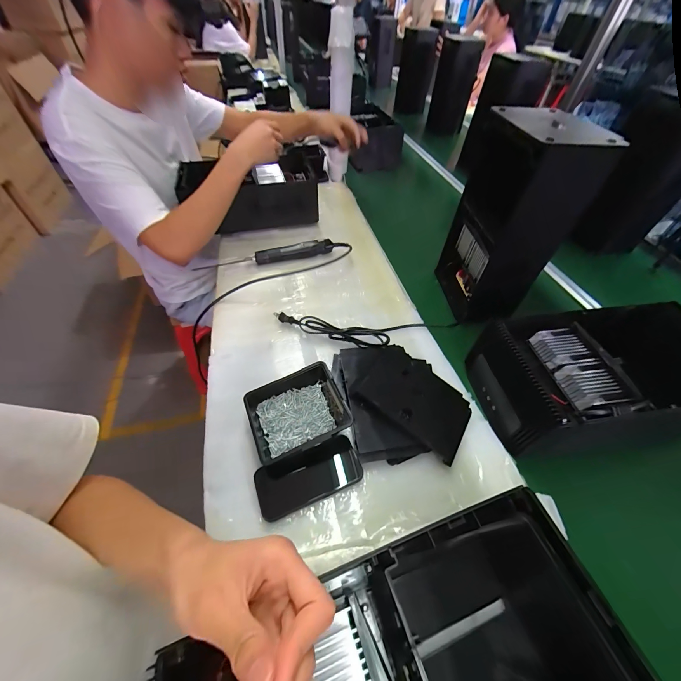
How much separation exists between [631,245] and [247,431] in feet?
3.987

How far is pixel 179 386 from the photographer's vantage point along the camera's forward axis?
1398 mm

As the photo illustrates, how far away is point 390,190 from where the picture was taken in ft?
4.370

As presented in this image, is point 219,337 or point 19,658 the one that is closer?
point 19,658

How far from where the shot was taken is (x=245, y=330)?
61.3cm

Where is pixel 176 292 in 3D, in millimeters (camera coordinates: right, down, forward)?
(-521, -151, 938)

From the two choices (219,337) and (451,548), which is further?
(219,337)

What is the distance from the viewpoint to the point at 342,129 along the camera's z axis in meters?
0.777

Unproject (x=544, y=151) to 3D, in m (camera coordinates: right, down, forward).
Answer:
(0.297, -0.276, 0.432)

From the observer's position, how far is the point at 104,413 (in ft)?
4.436

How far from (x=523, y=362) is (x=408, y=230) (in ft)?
3.716

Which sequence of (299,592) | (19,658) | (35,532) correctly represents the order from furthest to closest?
(35,532)
(19,658)
(299,592)

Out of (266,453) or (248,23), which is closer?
(266,453)

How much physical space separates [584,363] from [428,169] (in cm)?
115.4

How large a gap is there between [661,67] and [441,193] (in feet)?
2.469

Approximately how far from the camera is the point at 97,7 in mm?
539

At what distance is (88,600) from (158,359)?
142.2cm

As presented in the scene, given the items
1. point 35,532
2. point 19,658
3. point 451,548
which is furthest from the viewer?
point 451,548

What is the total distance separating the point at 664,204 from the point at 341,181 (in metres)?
0.955

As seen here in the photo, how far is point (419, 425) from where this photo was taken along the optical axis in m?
0.459

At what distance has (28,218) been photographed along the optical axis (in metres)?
1.809

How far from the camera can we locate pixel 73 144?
1.778 feet

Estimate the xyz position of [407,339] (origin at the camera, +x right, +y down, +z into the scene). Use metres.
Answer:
(0.137, -0.001, 0.611)
